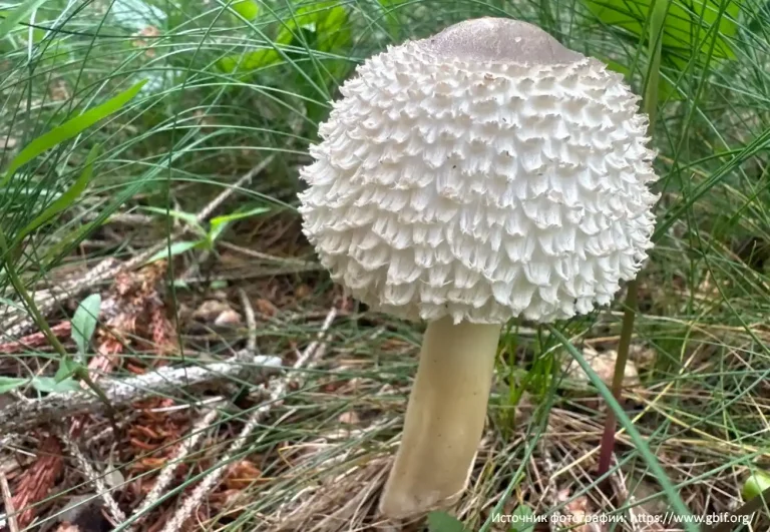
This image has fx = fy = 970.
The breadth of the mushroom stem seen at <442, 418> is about 1.4 centimeters.
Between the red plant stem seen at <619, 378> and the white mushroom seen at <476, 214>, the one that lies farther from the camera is the red plant stem.
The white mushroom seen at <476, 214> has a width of 5.4 centimeters.
